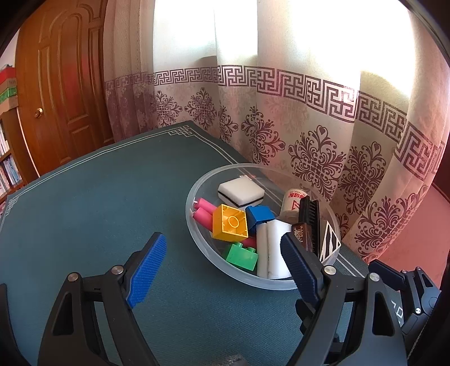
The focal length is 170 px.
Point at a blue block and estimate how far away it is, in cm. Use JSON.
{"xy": [260, 215], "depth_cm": 18.6}
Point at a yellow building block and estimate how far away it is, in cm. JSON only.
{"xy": [231, 222], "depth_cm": 17.5}
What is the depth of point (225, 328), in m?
0.143
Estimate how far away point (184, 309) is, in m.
0.158
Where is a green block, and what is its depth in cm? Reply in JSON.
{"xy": [243, 255], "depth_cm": 16.7}
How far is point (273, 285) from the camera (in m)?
0.144
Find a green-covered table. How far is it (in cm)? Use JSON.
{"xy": [98, 211], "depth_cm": 25.5}
